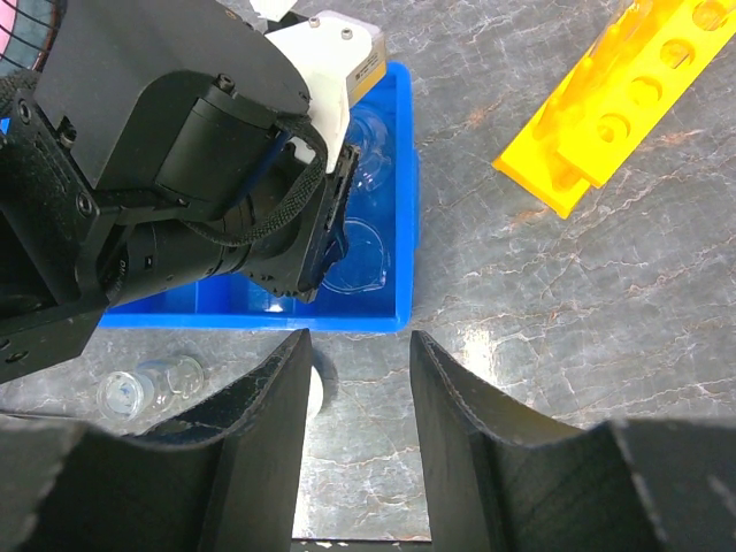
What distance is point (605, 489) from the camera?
0.116 ft

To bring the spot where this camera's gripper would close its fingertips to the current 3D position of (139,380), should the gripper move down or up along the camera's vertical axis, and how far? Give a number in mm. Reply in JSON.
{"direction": "down", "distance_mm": 58}

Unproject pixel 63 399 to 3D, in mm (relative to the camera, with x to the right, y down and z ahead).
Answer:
(-301, 122, 444)

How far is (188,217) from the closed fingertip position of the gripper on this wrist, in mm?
73

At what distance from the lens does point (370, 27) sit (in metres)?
0.21

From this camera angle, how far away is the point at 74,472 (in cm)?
3.3

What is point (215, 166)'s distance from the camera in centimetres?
14.3

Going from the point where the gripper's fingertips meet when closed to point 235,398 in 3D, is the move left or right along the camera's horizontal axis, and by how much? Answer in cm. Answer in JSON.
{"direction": "left", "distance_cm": 2.4}

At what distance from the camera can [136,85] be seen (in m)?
0.11

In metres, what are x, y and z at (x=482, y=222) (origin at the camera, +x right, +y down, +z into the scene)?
(0.102, -0.048, 0.395)

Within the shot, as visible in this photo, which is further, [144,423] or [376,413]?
[144,423]

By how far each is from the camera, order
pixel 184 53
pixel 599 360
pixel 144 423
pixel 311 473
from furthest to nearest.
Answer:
pixel 144 423 > pixel 311 473 > pixel 599 360 > pixel 184 53

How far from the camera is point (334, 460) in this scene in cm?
39.9

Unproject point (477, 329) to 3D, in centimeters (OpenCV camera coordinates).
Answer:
(9.7, 4.5, 38.9)

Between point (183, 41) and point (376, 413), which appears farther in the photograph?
point (376, 413)

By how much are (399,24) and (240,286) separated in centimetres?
28.8

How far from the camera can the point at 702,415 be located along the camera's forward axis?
1.171 feet

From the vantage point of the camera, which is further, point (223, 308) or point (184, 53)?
point (223, 308)

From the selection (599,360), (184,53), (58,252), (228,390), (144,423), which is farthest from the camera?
(144,423)

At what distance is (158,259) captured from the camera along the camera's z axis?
170 mm

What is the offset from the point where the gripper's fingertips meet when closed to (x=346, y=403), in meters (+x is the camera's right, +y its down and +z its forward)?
(-0.015, 0.092, 0.252)

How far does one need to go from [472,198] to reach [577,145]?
112mm

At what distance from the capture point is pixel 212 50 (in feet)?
0.41

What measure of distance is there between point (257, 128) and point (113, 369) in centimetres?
39.4

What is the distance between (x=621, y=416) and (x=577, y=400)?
0.04 meters

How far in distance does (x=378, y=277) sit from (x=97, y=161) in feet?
0.96

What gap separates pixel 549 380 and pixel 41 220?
36.4 cm
